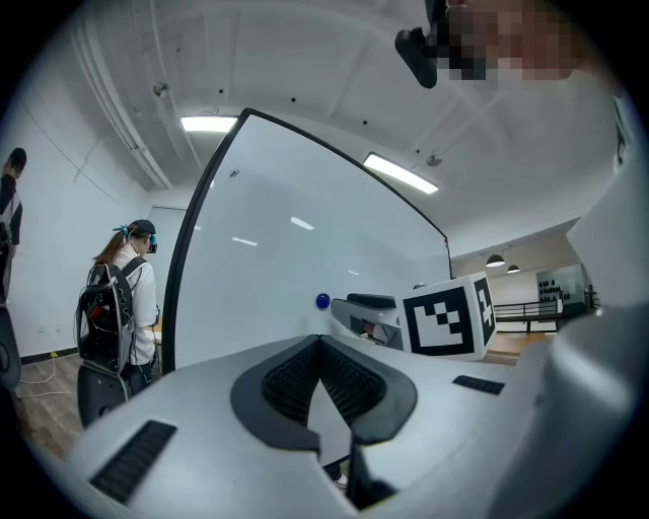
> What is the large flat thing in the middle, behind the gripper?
It is a whiteboard with a black frame.
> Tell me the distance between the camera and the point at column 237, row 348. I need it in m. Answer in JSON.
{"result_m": 0.195}
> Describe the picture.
A fisheye view over a grey gripper shows a large black-framed whiteboard in a white room, with a person wearing a backpack and cap on the left and a cube with a black-and-white marker pattern on the right.
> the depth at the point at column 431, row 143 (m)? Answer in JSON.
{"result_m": 1.770}
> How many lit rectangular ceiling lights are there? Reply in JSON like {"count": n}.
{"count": 2}
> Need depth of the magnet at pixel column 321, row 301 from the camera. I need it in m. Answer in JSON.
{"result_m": 0.281}
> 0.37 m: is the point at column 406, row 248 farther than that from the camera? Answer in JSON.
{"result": true}
